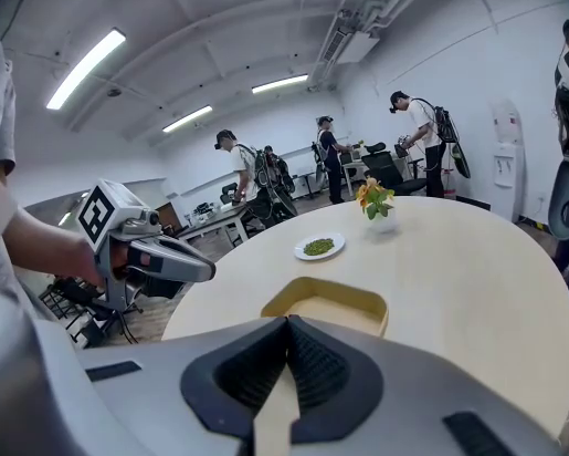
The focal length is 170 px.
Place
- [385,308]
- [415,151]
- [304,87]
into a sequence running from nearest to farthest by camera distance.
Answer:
1. [385,308]
2. [415,151]
3. [304,87]

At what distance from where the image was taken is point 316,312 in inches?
10.57

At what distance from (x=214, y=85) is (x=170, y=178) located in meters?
3.092

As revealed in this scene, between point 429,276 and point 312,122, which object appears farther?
point 312,122

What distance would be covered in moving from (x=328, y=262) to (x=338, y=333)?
0.334 meters

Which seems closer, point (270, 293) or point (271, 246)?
point (270, 293)

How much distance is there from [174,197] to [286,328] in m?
6.017

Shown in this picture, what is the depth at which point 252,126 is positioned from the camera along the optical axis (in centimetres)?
450.6

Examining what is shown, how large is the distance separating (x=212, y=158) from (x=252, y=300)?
5.276 meters

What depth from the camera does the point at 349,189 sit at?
3.899m

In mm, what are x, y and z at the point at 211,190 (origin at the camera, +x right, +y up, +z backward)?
(-2253, 1145, -4852)

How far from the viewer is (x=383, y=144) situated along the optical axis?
2245mm

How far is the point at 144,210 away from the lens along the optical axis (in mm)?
189

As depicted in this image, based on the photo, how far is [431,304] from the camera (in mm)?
190

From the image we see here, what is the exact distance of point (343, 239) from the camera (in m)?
0.466

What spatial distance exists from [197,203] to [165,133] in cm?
239.8

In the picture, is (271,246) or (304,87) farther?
(304,87)

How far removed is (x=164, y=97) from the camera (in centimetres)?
277.0

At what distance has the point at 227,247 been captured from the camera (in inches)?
124.56

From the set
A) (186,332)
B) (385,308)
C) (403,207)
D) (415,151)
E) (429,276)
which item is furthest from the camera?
(415,151)

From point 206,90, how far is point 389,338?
16.615 feet

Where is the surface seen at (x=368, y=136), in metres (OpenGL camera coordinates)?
(2.207, 2.438, -3.784)

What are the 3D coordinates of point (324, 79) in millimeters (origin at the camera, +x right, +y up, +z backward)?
(1144, 4470, -3913)
